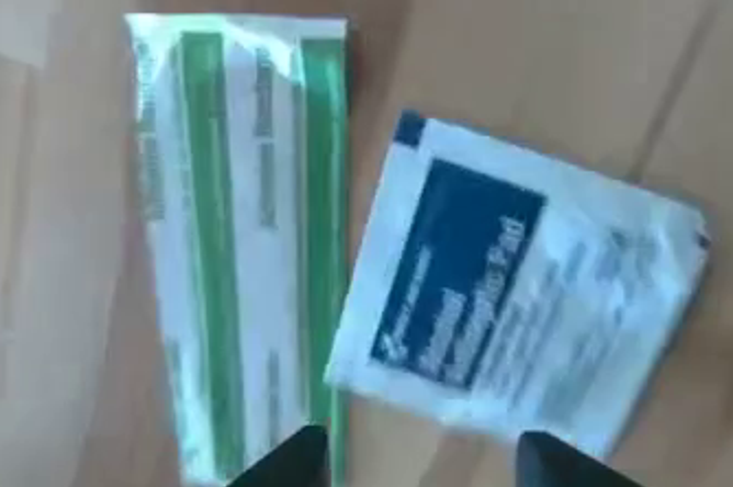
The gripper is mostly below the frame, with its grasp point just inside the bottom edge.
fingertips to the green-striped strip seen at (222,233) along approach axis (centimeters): 2.7
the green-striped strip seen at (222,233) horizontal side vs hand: left
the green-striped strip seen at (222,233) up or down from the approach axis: up
